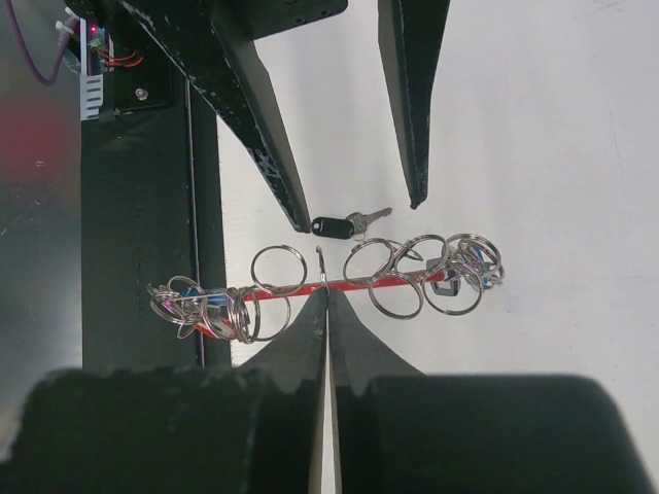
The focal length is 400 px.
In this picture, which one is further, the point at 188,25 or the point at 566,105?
the point at 566,105

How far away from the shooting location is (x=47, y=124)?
1.574ft

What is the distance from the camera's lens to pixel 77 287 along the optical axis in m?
0.451

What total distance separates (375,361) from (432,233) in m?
0.373

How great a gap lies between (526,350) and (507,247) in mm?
110

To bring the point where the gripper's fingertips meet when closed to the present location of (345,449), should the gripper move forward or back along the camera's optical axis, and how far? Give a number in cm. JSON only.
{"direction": "back", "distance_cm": 9.2}

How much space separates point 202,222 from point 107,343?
16.8cm

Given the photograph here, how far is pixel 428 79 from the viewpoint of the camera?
0.391ft

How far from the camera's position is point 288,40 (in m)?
0.478

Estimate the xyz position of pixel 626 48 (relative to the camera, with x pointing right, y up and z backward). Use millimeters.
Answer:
(337, 232, -453)

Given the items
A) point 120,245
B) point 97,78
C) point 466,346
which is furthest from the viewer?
point 97,78

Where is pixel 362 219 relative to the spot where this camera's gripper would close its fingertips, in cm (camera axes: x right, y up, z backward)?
(3.7, 5.4, -29.4)

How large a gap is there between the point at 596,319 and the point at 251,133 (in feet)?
1.433

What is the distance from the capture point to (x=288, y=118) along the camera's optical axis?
1.527 ft

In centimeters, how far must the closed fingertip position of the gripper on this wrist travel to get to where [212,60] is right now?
8.7

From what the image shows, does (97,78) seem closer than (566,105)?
No

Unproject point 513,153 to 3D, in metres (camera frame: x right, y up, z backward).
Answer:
(0.204, 0.110, -0.446)

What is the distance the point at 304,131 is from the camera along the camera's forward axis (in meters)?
0.462

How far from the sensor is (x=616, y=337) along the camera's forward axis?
0.416m

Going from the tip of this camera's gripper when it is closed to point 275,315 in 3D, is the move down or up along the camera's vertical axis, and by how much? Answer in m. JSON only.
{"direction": "down", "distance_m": 0.051}

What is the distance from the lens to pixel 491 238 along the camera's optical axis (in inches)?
17.11

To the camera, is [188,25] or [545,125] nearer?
[188,25]

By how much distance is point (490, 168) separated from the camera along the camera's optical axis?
445 millimetres

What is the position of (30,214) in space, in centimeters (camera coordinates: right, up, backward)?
(-35.2, 4.4, -46.6)

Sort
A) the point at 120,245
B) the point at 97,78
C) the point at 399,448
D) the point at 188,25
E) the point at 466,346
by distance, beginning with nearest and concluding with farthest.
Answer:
the point at 399,448
the point at 188,25
the point at 466,346
the point at 120,245
the point at 97,78

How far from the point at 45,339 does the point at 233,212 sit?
25.3 centimetres

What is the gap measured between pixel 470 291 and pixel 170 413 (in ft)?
1.407
